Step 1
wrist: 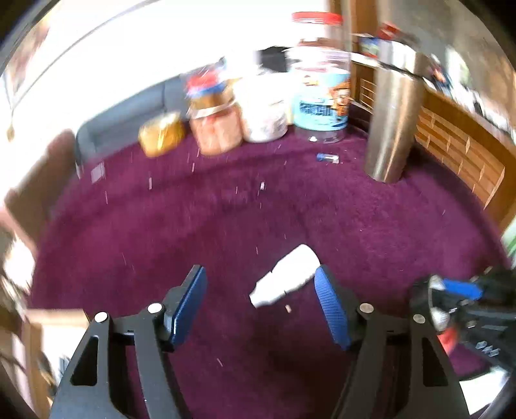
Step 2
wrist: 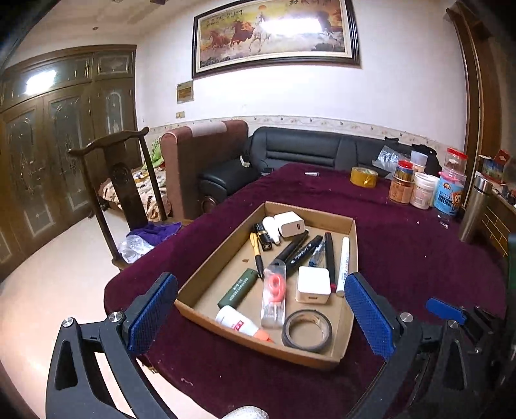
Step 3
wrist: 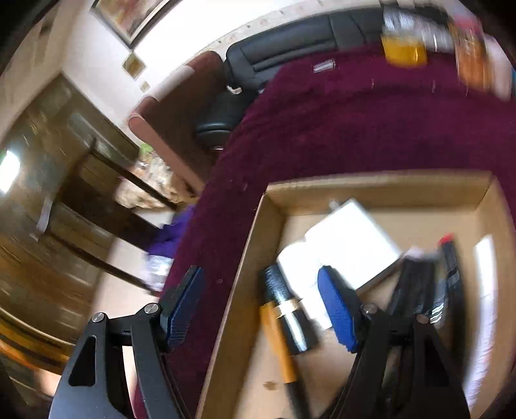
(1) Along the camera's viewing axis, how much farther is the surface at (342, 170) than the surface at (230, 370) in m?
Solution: ~0.063m.
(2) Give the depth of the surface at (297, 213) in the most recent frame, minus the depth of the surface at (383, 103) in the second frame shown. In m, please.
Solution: -1.096m.
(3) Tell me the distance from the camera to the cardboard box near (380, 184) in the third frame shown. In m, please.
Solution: ~0.124m.
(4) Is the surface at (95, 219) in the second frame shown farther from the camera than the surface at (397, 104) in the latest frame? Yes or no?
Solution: Yes.
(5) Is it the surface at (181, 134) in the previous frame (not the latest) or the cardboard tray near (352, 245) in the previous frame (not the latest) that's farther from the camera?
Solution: The surface at (181, 134) in the previous frame (not the latest).
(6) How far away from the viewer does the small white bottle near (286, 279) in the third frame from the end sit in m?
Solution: ~0.169m.
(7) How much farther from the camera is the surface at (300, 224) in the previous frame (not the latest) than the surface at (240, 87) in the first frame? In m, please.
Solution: 0.088m.
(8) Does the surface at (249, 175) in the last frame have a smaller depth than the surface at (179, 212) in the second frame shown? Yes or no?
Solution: Yes.
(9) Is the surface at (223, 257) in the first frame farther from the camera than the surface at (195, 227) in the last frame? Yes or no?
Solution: No.
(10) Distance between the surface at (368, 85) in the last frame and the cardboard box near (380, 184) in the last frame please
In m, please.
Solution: ~0.240m.
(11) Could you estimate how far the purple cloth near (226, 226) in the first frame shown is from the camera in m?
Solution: ~0.221m.
